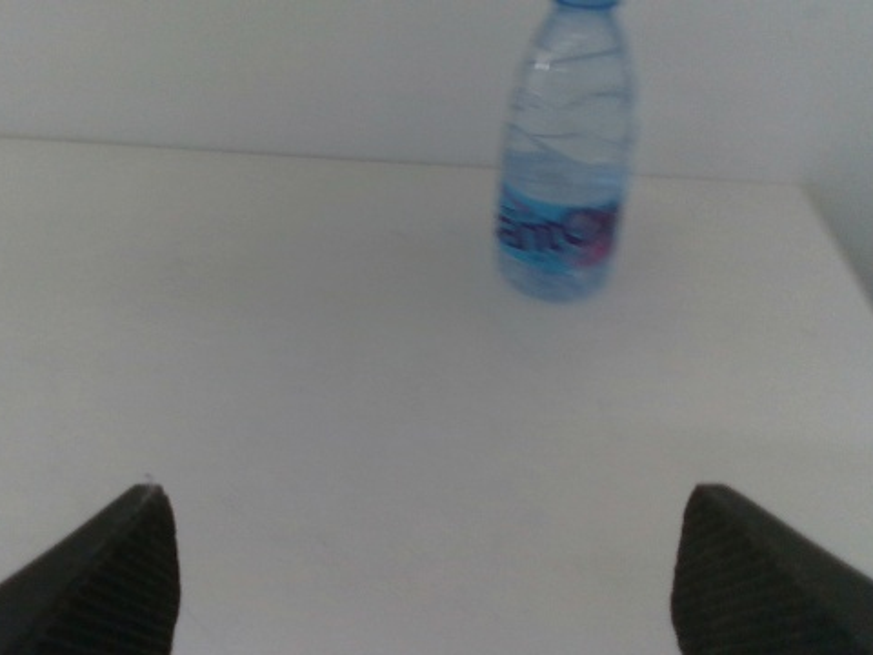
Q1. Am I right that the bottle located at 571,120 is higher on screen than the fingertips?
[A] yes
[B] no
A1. [A] yes

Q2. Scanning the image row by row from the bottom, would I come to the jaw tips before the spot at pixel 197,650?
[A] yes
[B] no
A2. [B] no

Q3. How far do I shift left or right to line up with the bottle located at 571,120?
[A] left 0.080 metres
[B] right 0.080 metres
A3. [B] right 0.080 metres

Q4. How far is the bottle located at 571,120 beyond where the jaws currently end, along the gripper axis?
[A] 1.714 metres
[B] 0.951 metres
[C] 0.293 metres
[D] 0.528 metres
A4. [C] 0.293 metres

